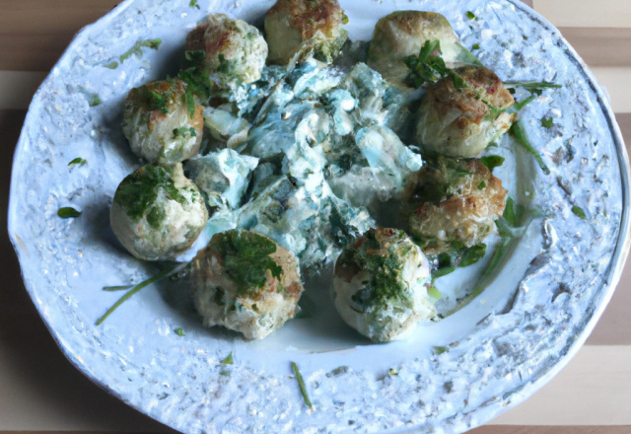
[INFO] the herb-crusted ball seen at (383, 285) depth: 33 centimeters
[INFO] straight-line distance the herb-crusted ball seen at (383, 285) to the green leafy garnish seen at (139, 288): 10 centimeters
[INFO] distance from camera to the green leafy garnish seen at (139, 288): 33 centimeters
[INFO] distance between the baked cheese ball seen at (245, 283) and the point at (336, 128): 9 centimeters
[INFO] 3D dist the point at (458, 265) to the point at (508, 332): 4 centimeters
